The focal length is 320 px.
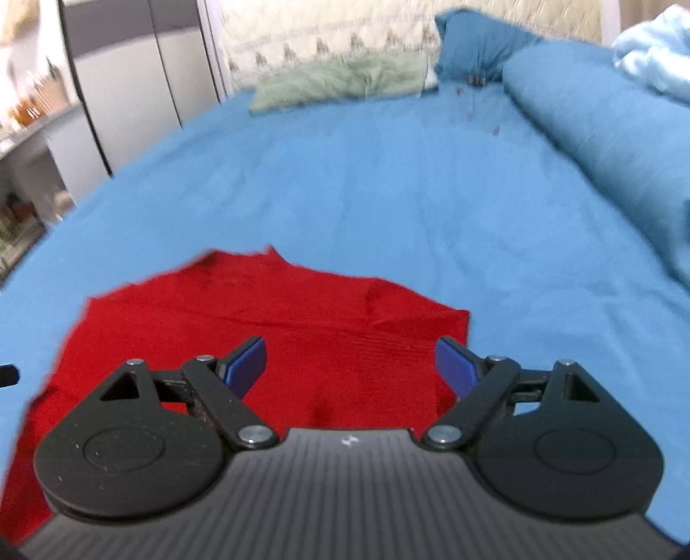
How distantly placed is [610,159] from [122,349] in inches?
23.97

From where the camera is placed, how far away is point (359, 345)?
9.36 inches

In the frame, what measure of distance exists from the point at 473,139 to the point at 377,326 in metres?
0.48

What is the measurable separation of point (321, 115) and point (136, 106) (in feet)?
3.02

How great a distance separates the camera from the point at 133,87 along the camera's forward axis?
3.127ft

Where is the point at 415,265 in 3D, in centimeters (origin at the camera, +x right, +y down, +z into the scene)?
(6.2, -1.3, 30.7)

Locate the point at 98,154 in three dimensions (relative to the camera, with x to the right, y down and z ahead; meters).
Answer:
(-0.941, -0.460, 0.849)

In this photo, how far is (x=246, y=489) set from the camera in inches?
1.72

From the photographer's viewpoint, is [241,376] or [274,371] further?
[274,371]

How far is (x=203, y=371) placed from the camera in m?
0.09

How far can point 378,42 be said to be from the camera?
100.2 cm

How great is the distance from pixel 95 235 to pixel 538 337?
682 mm

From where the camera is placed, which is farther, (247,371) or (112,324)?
(112,324)

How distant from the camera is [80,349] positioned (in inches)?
9.79

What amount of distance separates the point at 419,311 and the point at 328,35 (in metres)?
1.24

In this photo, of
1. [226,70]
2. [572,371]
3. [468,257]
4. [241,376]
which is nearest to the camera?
[572,371]

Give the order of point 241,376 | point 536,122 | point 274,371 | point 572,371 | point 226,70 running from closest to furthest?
point 572,371, point 241,376, point 274,371, point 536,122, point 226,70

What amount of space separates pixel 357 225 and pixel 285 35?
1.15 metres

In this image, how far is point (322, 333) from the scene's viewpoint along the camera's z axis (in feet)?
0.82

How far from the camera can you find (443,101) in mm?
786

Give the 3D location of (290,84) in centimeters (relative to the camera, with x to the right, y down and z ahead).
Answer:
(-19.5, -61.5, 87.5)

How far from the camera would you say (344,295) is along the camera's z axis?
0.28m
